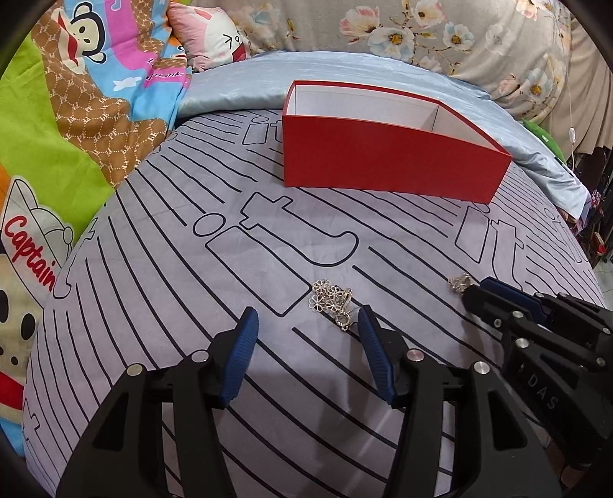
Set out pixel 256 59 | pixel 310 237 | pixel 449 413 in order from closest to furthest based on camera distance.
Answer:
pixel 449 413
pixel 310 237
pixel 256 59

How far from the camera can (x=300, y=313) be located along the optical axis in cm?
12.8

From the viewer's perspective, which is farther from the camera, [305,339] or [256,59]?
[256,59]

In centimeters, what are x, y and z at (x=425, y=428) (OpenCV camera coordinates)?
(3.1, 4.7, 4.2)

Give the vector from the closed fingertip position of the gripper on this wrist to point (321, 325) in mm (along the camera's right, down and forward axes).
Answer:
(8, 7, -6)

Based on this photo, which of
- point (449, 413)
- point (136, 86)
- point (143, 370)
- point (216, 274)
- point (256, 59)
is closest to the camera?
point (143, 370)

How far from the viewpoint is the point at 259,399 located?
0.097m

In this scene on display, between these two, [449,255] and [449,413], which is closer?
[449,413]

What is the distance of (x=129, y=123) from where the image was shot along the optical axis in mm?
274

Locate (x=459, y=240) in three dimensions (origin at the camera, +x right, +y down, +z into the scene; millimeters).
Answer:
(127, -7, 167)

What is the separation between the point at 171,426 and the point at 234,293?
8.9 cm

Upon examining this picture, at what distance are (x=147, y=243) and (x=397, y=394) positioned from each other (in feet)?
0.613

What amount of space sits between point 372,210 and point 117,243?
0.219 meters

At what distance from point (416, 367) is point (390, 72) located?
93.2 cm

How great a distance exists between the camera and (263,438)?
0.276 feet

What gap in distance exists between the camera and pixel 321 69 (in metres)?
0.512

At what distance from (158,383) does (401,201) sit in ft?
0.691

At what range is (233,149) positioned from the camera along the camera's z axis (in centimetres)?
24.8

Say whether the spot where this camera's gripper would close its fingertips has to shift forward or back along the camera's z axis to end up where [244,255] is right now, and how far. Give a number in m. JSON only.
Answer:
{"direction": "forward", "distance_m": 0.022}

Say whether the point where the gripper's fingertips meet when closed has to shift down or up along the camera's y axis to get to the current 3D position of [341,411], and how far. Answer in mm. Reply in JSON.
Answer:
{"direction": "down", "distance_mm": 45}

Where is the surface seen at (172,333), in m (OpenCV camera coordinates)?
(-0.078, 0.049, 0.114)

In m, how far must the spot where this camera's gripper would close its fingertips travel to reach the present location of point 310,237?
0.055

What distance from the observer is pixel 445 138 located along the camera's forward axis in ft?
0.505

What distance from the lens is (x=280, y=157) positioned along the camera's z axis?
0.236 meters

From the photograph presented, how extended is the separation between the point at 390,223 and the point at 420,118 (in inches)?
9.79

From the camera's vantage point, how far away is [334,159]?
17.9 centimetres

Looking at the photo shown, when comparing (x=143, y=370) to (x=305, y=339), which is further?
(x=305, y=339)
